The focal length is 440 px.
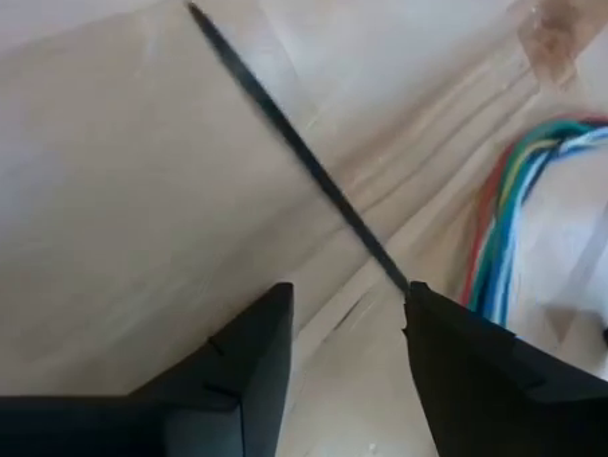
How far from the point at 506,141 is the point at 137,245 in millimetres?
154

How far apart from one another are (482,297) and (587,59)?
18.5cm

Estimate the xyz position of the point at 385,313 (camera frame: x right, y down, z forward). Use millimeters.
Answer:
(23, 24, 123)

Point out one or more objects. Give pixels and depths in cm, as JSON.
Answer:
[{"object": "ziptie", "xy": [305, 155], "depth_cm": 11.3}]

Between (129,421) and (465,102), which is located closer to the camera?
(129,421)

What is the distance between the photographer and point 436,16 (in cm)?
15.8

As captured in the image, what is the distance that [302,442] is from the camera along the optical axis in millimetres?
101

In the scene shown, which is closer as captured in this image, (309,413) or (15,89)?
(15,89)

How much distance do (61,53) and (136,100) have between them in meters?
0.015

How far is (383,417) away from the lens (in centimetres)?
11.7

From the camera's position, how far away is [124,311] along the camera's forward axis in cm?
8.3

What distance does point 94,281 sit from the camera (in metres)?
0.080

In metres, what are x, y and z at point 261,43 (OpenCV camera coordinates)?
(-0.011, -0.046, 0.109)

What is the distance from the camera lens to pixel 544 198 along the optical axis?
0.191m

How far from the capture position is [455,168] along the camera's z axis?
0.502ft

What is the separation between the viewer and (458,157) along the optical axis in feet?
0.508

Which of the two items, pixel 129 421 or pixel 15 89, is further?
pixel 15 89

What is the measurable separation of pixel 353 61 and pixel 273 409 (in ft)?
0.323
